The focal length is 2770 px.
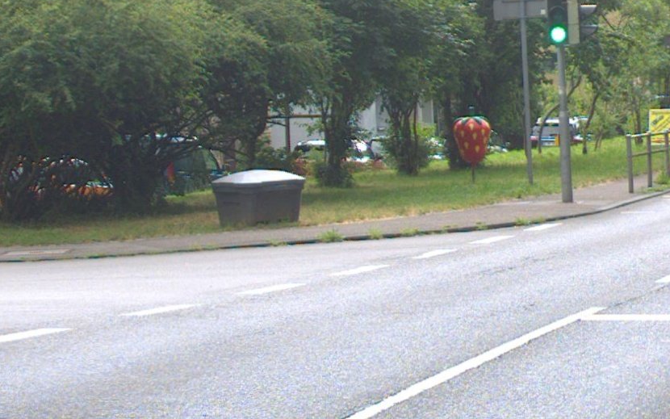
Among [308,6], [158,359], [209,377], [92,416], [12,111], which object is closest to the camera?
[92,416]

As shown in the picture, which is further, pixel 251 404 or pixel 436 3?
pixel 436 3

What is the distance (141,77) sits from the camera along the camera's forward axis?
1379 inches

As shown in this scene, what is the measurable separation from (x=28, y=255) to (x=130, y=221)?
213 inches

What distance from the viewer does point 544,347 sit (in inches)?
711

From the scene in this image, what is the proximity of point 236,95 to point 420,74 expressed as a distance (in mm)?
6691

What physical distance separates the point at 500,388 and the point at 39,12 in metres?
21.3

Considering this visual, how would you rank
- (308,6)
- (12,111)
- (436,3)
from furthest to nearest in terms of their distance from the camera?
(436,3)
(308,6)
(12,111)

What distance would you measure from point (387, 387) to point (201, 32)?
21405mm

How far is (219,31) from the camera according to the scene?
35546 millimetres

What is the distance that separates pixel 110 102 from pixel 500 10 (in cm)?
1938

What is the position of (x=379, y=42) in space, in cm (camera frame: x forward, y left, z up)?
(4334, -70, 260)

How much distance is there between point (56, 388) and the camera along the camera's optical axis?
15.4 meters

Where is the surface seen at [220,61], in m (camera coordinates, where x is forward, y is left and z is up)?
(38.21, 1.58, 2.02)

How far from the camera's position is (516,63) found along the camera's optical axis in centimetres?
5388

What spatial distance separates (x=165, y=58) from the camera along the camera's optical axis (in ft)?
117

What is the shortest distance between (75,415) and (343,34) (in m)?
27.3

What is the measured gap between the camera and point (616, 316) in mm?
20962

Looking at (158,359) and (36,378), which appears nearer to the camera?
(36,378)

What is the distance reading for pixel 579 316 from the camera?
2111 cm

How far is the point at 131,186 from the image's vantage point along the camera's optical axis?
40.9 metres

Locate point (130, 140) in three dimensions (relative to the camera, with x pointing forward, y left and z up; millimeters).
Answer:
(37025, 2722, 921)

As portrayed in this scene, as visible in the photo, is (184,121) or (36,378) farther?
(184,121)
